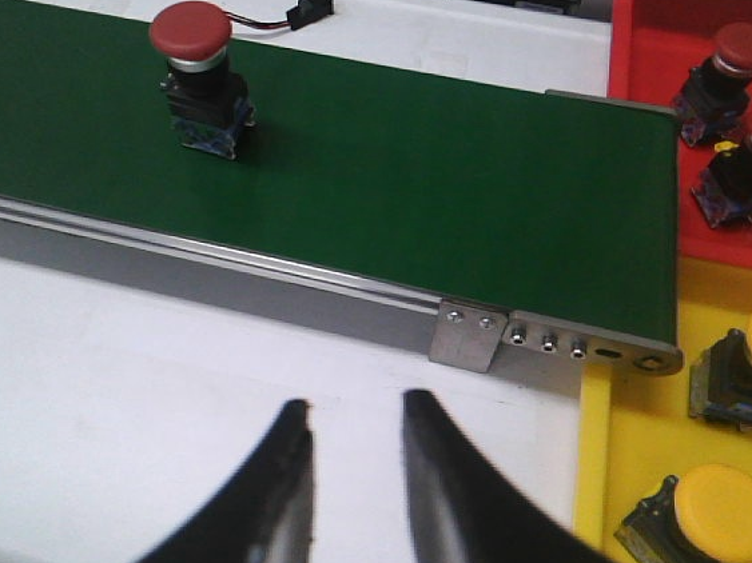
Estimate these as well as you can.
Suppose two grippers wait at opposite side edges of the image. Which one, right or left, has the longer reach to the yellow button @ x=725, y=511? Left
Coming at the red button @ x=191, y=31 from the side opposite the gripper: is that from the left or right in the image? Left
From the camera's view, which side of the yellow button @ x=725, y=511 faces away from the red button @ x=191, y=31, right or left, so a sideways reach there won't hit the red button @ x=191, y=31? Right
